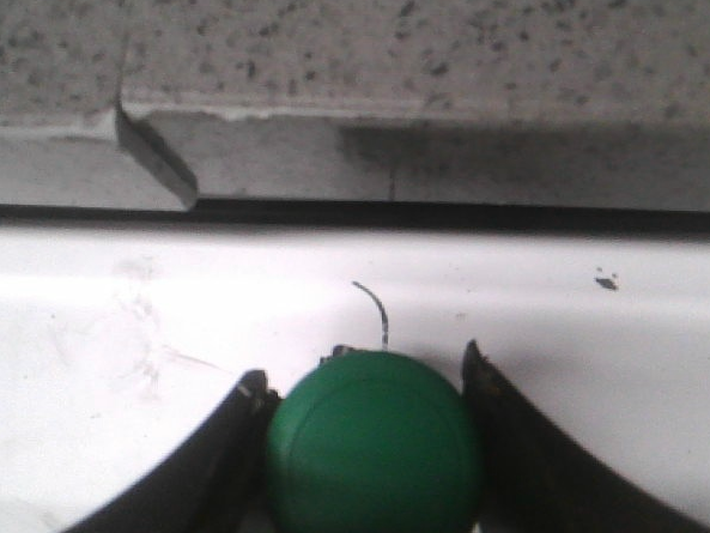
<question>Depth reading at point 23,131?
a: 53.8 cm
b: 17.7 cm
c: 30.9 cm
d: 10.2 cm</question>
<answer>d: 10.2 cm</answer>
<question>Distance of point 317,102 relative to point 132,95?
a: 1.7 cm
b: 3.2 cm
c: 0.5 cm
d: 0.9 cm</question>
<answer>b: 3.2 cm</answer>
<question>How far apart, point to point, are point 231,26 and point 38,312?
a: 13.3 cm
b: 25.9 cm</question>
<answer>a: 13.3 cm</answer>
